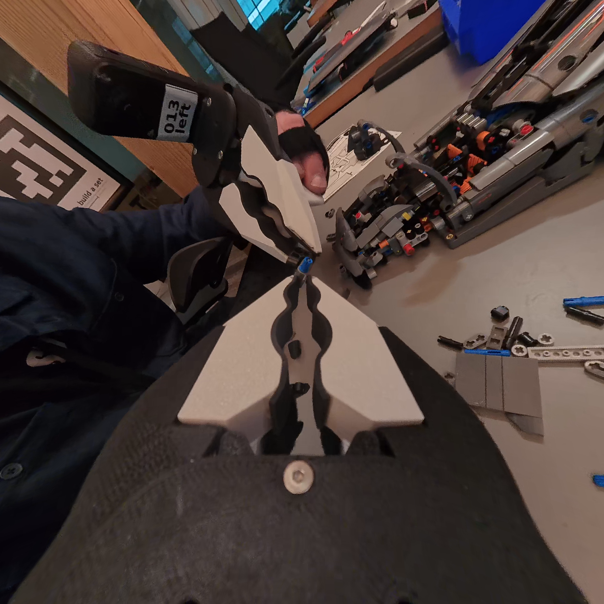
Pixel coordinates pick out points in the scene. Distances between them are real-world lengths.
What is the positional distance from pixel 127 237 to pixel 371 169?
39.2 centimetres

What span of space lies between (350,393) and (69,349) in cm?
37.5

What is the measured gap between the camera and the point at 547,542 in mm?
116

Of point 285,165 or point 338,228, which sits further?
point 338,228

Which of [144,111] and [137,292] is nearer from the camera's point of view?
[144,111]

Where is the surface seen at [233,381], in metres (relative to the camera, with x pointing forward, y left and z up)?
(0.073, 0.020, -0.023)

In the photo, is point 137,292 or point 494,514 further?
point 137,292

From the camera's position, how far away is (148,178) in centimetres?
284.8

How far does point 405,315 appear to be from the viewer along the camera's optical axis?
0.218 meters

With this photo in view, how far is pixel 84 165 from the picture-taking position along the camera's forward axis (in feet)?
2.117

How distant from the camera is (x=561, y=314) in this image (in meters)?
0.156

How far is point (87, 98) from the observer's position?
15.1cm

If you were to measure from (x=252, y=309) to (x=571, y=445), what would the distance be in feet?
0.560

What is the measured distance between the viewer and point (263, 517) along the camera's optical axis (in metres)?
0.044

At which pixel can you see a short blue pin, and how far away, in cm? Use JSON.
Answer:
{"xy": [305, 262], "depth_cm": 15.1}

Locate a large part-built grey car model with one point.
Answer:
(457,183)

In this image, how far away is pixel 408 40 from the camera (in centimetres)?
49.4

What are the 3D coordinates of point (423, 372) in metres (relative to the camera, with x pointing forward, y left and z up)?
(0.077, -0.037, -0.021)

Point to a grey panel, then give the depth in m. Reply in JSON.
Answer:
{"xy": [496, 382], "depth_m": 0.150}

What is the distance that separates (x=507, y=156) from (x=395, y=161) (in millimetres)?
82
